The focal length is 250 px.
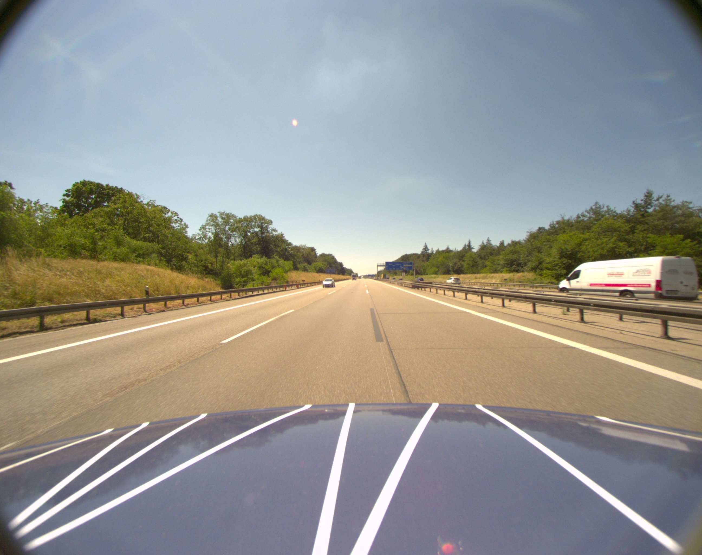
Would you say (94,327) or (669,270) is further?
(669,270)

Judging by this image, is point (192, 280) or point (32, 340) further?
point (192, 280)

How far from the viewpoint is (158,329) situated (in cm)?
890

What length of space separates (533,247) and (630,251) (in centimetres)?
2239

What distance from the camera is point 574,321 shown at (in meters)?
8.65

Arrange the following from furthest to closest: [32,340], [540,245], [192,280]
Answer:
[540,245] → [192,280] → [32,340]

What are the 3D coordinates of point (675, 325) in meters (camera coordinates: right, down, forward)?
(6.61, 0.93, 5.05)

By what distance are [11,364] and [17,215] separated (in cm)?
1269

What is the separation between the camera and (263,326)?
8366mm

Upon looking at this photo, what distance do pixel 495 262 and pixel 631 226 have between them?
31514mm

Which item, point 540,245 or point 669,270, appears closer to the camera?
point 669,270

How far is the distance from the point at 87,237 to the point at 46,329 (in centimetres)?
1223

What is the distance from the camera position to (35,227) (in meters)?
13.3

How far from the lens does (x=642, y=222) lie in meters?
41.1

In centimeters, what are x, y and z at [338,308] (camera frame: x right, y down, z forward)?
(-71, 149, 1296)

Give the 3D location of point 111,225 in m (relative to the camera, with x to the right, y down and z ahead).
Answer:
(-22.98, -5.20, 23.55)

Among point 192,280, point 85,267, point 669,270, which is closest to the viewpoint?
point 669,270

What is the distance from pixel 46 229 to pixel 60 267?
311cm

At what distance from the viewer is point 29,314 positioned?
25.8 ft

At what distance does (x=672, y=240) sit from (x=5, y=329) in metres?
62.6

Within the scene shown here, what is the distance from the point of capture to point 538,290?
121ft

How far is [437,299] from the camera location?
17.7 metres

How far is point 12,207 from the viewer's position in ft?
38.6
